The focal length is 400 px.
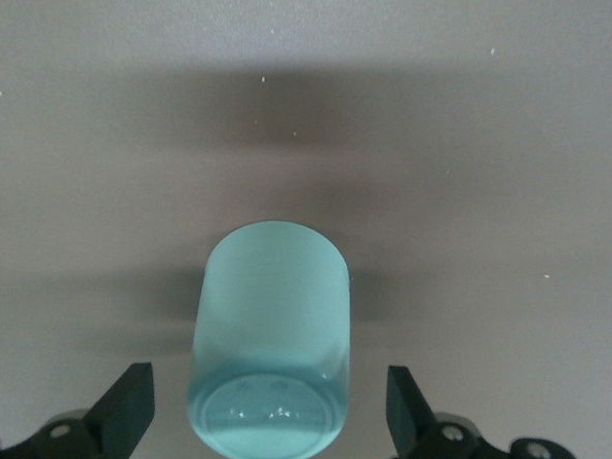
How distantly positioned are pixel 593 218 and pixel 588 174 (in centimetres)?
2.4

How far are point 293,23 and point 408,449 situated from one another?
0.155m

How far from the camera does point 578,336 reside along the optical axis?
0.226 metres

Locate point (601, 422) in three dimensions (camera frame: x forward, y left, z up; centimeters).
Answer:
(25.7, -19.0, -12.4)

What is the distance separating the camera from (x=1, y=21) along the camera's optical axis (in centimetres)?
15.2

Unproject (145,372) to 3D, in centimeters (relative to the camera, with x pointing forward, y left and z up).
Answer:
(14.2, 5.8, -5.2)

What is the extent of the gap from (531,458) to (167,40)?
0.180m

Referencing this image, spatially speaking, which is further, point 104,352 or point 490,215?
point 104,352

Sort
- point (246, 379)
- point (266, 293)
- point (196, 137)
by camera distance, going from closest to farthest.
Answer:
point (246, 379), point (266, 293), point (196, 137)

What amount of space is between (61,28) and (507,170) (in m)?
0.198

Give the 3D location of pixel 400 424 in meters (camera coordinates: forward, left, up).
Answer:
(0.128, -0.031, -0.063)

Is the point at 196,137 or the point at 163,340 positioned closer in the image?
the point at 196,137

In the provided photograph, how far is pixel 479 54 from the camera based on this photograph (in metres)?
0.162

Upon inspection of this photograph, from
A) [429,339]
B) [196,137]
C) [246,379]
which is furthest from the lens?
[429,339]

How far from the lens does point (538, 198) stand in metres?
0.189

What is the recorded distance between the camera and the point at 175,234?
0.193 meters

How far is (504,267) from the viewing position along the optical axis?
0.673ft

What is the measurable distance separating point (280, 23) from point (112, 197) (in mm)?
108

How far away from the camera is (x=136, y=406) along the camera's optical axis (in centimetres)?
13.4

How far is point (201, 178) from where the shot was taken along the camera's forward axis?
181 mm

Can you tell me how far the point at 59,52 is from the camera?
0.515 ft

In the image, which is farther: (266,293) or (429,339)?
(429,339)

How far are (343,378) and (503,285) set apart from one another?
117 millimetres
